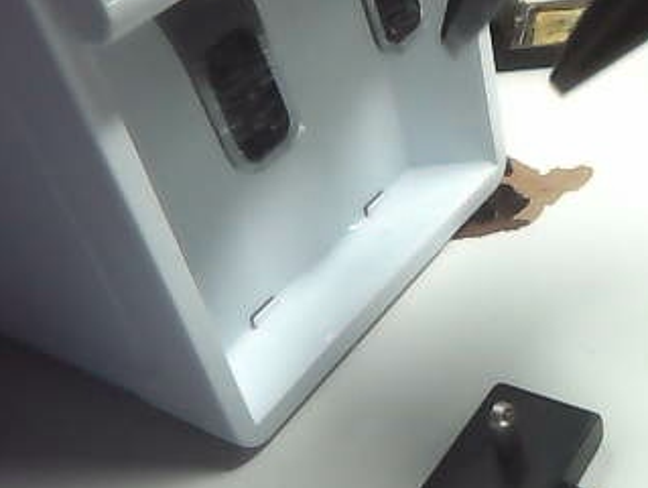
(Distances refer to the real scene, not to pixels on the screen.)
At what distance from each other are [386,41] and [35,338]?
0.248 m

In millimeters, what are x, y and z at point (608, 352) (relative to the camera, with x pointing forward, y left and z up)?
(425, -135, -51)

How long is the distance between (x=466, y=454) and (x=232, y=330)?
5.89 inches

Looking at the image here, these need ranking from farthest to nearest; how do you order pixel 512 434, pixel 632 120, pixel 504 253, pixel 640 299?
pixel 632 120, pixel 504 253, pixel 640 299, pixel 512 434

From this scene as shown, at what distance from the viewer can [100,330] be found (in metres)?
0.441

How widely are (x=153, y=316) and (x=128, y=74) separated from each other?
0.100 m

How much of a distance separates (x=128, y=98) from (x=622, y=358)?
24.6cm

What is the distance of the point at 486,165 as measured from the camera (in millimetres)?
542

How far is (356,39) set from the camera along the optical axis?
1.460ft

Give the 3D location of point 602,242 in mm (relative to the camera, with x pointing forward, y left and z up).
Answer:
(488, -150, 1)

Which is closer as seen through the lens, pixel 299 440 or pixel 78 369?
pixel 299 440

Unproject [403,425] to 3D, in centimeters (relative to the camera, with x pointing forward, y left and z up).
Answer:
(42.3, -3.7, -8.5)

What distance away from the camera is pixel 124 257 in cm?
36.8

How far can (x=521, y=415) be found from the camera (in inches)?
14.83

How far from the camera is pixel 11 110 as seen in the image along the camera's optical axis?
0.348 metres

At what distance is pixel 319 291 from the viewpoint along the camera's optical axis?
48.8 cm

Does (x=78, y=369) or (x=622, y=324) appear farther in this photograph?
(x=78, y=369)

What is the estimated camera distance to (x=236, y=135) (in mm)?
378

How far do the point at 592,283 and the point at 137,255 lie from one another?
0.769 ft

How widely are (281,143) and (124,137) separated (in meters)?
0.079

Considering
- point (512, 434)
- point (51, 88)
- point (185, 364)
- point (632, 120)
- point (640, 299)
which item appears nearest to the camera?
point (51, 88)

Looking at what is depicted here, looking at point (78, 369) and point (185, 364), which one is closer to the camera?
point (185, 364)

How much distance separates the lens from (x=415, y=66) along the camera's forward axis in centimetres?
51.1
